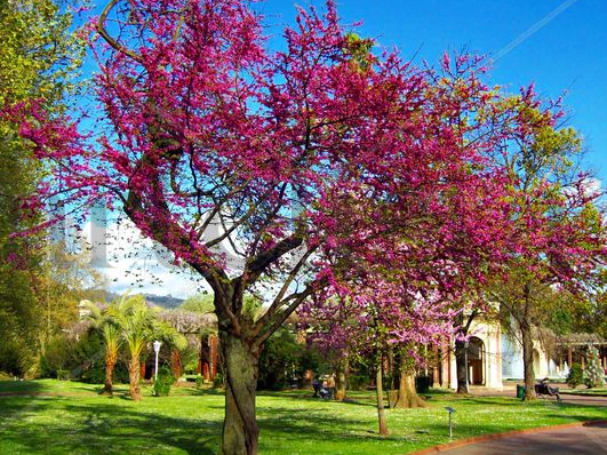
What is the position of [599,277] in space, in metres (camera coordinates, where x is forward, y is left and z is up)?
(13.51, -6.01, -1.01)

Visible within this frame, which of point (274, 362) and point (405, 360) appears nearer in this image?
point (405, 360)

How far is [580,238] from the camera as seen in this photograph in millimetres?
12245

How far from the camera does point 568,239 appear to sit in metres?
12.4

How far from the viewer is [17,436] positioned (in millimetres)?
18030

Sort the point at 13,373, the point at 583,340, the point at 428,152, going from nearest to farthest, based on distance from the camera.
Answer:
the point at 428,152
the point at 13,373
the point at 583,340

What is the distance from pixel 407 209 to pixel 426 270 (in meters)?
1.41

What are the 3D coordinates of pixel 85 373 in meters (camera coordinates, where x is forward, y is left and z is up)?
(48.51, 16.14, -10.77)

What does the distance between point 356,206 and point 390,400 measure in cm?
2318

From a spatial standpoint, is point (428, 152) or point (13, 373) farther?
point (13, 373)

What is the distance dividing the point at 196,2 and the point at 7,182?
12.5 metres

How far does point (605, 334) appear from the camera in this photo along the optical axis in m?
47.9

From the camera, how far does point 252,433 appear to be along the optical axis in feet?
40.8

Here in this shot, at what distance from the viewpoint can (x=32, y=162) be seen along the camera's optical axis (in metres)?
21.3

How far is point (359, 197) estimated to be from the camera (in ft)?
38.5

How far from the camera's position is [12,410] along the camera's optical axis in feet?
83.5

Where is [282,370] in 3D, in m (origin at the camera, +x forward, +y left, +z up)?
(49.31, 1.54, -10.70)

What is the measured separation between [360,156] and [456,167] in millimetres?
1737

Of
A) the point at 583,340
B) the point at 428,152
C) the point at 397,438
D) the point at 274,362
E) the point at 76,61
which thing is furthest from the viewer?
the point at 583,340

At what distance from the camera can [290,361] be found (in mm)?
49522

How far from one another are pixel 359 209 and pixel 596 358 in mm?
42700

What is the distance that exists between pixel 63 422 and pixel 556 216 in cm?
1679

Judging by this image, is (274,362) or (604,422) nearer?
(604,422)
